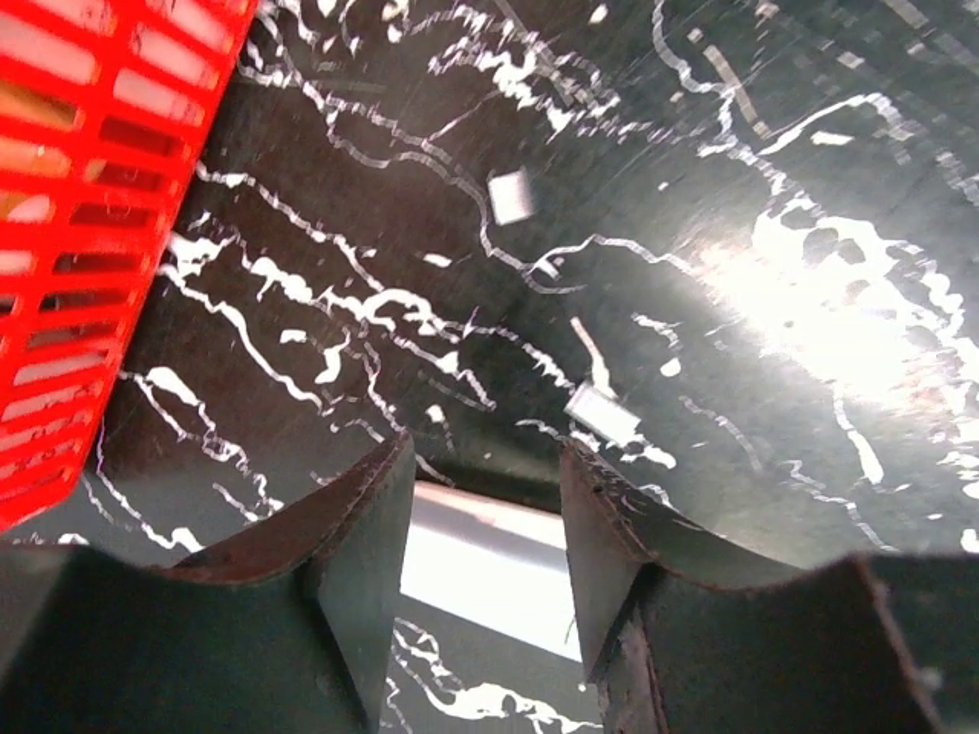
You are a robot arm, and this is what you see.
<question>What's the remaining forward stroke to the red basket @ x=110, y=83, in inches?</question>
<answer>3.9 in</answer>
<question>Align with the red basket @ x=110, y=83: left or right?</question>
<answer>left</answer>
